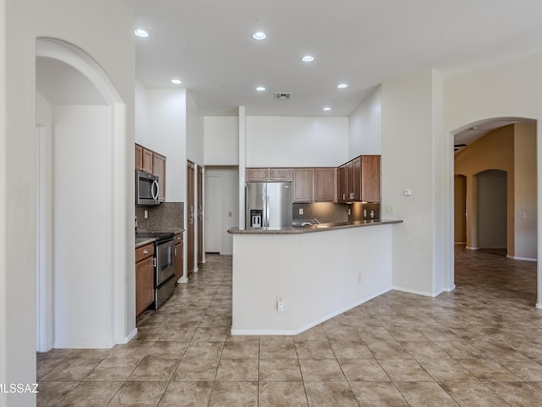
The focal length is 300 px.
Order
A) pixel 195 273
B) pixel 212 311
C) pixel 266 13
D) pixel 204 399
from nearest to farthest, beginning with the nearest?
1. pixel 204 399
2. pixel 266 13
3. pixel 212 311
4. pixel 195 273

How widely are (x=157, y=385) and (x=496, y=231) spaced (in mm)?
10765

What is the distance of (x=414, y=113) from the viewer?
15.3 feet

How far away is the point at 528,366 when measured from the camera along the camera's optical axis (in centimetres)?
255

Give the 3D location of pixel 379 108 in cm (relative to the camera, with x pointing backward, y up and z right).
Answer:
(-509, 158, 179)

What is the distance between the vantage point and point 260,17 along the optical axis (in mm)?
3152

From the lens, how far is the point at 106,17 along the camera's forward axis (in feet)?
8.33

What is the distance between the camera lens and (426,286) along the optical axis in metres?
4.53

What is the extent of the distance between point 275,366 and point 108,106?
2.72 meters

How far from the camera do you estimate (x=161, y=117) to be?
16.7ft

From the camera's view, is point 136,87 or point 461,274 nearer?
point 136,87

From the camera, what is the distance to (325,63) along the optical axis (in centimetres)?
426

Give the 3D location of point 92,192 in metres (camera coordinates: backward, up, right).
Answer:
(-2.74, 0.11, -1.65)

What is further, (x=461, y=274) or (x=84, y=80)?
(x=461, y=274)

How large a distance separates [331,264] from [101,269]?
2.45m

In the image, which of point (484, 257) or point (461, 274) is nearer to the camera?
point (461, 274)

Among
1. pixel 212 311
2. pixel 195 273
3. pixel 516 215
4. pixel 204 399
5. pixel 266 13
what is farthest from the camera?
pixel 516 215

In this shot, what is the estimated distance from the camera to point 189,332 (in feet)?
10.3

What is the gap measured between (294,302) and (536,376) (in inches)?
76.9

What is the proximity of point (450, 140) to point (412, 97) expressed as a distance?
87 centimetres

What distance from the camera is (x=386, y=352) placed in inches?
108

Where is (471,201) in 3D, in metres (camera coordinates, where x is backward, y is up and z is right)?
(-9.51, 0.06, 6.10)

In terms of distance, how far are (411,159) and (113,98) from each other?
4087mm
